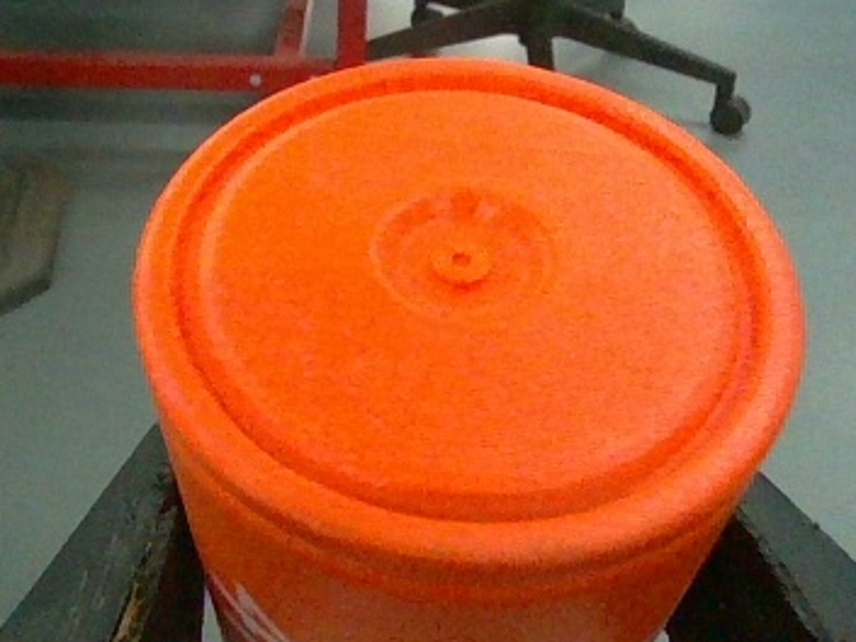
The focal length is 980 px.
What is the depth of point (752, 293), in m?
0.067
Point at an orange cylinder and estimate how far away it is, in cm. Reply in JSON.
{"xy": [472, 322], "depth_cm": 6.6}
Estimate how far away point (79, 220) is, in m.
1.275
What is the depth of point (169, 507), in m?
0.076
